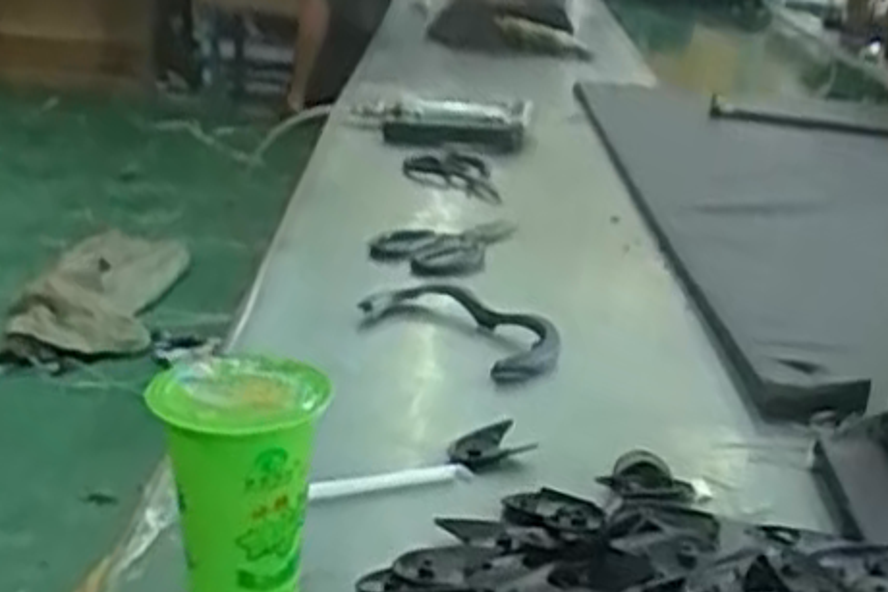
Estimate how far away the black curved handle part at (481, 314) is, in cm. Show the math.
Opposite edges: (369, 295), (555, 365)
Actual size ≈ 16.9 cm
Size in pixels = √((555 − 369)² + (365 − 295)²) = 199 px
Focal length ≈ 1220 px
Depth = focal length × actual size / size in pixels = 1220 × 16.9 / 199 = 103.6 cm
